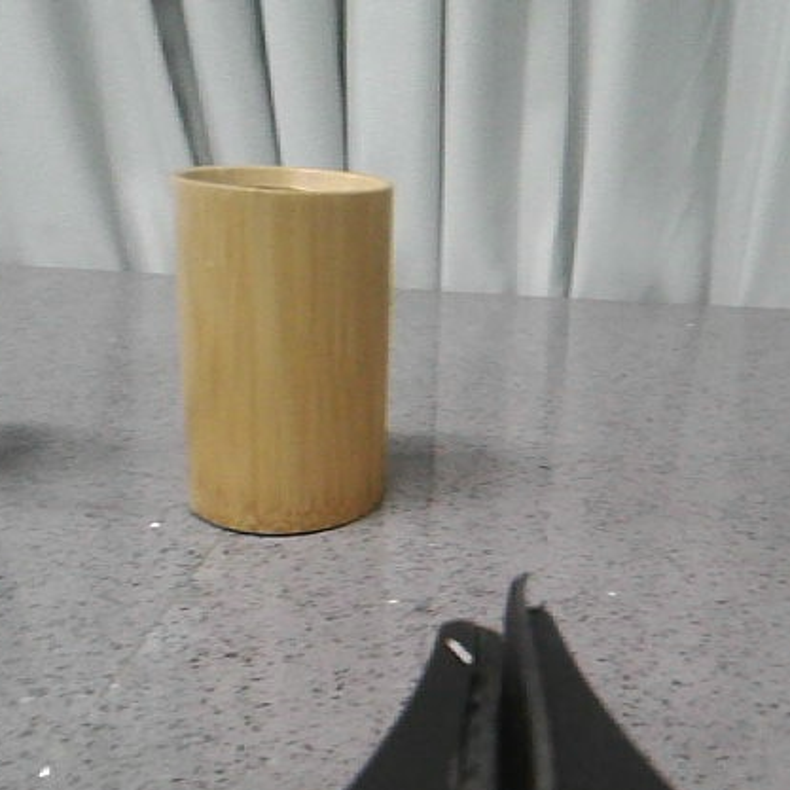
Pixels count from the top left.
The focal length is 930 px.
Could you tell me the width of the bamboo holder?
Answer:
76 mm
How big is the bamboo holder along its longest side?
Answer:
149 mm
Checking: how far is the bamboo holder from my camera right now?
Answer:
321 mm
